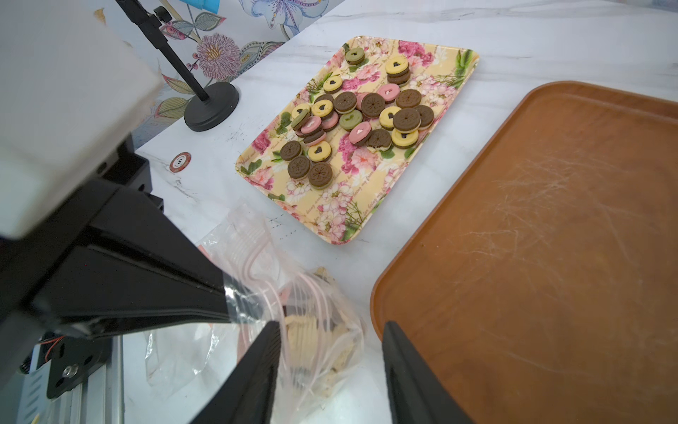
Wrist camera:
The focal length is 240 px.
How far are the gripper fingertips from the brown tray located at (551, 256)?
A: 19.3 centimeters B: 4.1 centimeters C: 8.9 centimeters
-> A: 19.3 centimeters
Need to know: does aligning with the floral tray located at (367, 205) require a leftward move of the jaws?
A: Yes B: No
-> B: No
What's the approach-axis offset to the floral tray located at (367, 205) from the fingertips?
A: 4.4 centimeters B: 2.3 centimeters C: 16.6 centimeters D: 8.6 centimeters
-> C: 16.6 centimeters
